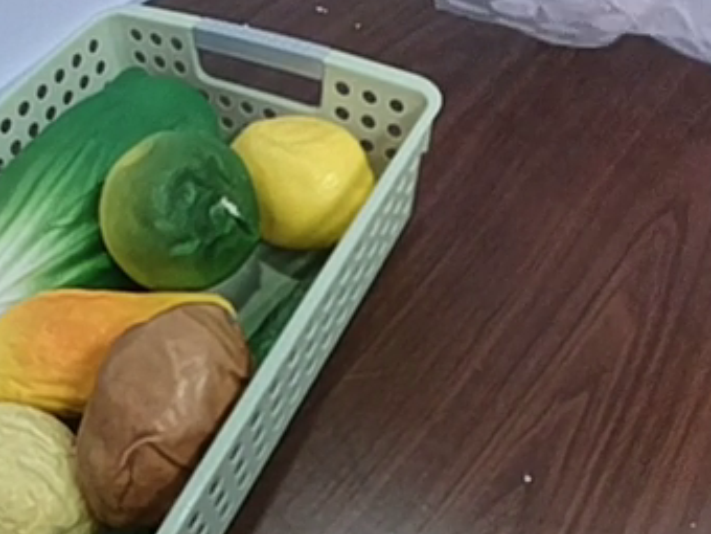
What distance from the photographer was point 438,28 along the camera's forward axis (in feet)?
1.646

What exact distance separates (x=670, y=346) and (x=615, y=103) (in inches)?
7.62

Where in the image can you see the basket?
(337, 294)

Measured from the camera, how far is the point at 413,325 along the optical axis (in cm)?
34.4

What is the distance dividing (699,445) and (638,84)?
275 millimetres

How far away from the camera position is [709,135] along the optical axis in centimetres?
44.3

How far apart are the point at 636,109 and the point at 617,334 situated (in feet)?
0.624

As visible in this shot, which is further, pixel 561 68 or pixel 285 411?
pixel 561 68

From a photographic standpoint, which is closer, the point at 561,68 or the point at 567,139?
the point at 567,139

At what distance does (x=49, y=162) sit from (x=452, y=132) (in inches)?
9.37

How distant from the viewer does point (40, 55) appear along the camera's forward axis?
502 mm

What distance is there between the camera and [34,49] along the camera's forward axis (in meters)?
0.494

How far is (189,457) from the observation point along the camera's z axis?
219 mm

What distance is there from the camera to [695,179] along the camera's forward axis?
415 mm

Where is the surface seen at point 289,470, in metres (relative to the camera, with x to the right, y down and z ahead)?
(-0.029, 0.088, 0.297)

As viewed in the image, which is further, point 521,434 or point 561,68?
point 561,68

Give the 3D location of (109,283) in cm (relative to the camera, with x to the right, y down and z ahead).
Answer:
(-11.4, 0.6, 31.3)

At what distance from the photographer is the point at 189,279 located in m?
0.301
